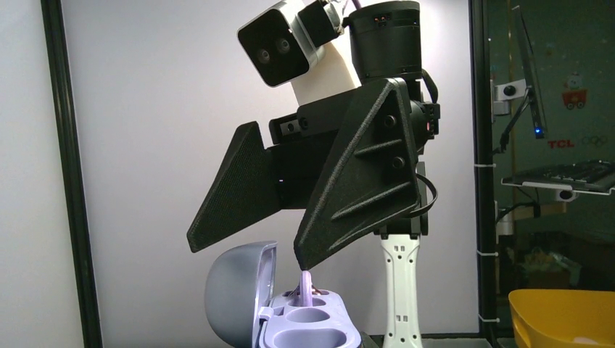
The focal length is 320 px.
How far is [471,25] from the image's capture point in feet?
2.294

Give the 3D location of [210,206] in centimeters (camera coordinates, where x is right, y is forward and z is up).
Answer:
(-5.7, 18.2, -1.7)

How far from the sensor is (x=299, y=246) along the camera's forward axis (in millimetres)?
129

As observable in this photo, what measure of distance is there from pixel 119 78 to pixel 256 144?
0.758 meters

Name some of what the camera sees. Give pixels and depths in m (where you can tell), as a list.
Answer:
- yellow bin [563,316]: 0.690 m
- case [244,254]
- purple earbud [305,283]

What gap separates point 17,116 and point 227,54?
18.82 inches

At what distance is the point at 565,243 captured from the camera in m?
2.616

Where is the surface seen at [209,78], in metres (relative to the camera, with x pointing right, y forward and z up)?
(-0.244, 0.762, 0.237)

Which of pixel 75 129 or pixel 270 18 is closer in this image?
pixel 270 18

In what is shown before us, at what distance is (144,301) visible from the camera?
0.818m

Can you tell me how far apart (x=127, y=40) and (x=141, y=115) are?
188 mm

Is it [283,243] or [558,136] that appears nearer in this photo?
[283,243]

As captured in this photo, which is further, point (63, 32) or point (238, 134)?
point (63, 32)

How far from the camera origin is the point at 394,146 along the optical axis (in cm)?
16.8

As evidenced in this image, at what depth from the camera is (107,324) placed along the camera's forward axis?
83.1 cm

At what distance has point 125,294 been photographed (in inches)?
32.36

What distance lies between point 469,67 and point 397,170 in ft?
2.203

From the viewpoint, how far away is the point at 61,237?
0.773 m
